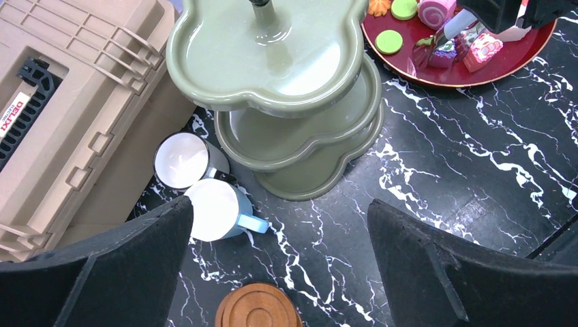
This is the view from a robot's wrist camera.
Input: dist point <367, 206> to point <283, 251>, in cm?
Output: Estimated: 15.1 cm.
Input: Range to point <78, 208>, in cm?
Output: The depth is 39.3 cm.
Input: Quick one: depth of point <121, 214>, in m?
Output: Depth: 0.492 m.
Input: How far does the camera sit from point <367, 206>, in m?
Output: It's roughly 0.464 m from the lens.
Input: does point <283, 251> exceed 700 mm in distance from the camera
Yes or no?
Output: no
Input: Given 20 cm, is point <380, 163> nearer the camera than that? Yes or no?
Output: no
